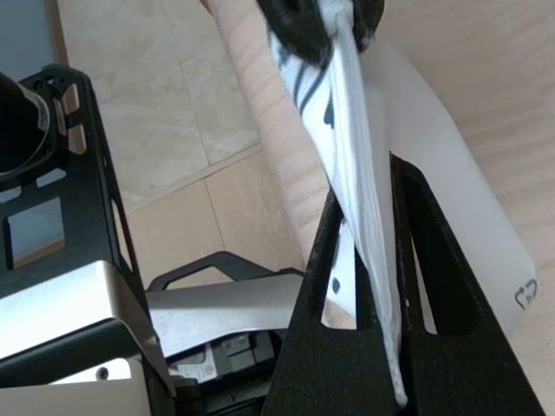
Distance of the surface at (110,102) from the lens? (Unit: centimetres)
141.8
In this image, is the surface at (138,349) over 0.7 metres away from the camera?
no
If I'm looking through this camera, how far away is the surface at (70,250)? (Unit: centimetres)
49.1
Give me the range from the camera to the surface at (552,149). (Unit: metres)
0.215
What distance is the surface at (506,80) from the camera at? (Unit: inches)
9.1
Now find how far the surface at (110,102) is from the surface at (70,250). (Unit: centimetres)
101.0
